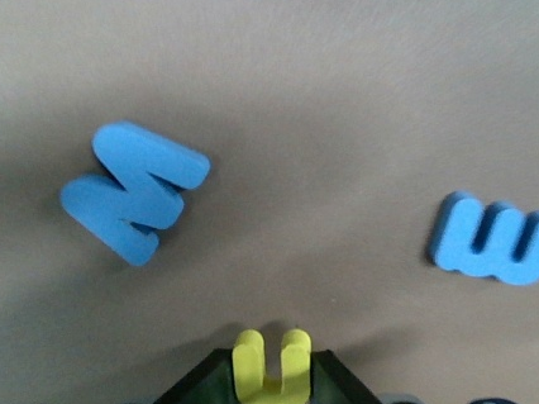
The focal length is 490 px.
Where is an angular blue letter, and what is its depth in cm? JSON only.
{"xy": [136, 191], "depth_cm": 14.1}
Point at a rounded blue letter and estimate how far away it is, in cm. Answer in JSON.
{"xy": [496, 241], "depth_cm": 15.1}
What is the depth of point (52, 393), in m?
0.168
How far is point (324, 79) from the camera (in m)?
0.141
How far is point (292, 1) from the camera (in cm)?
13.4
